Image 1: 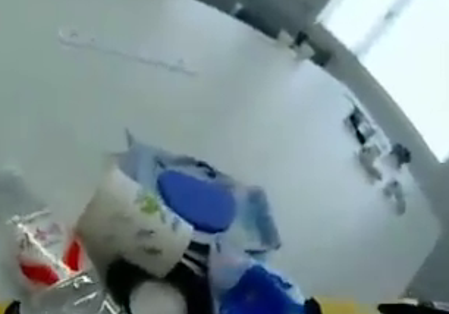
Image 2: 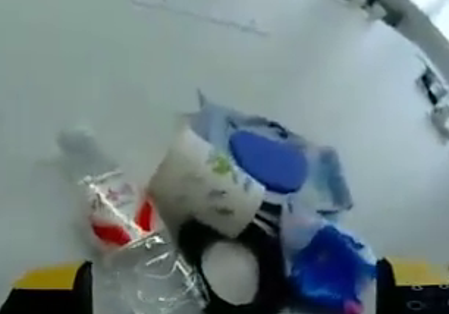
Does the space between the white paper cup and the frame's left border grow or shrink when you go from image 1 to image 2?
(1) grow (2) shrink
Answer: (1) grow
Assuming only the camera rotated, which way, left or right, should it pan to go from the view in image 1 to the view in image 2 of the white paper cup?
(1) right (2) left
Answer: (2) left
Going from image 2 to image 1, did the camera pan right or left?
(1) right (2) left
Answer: (1) right
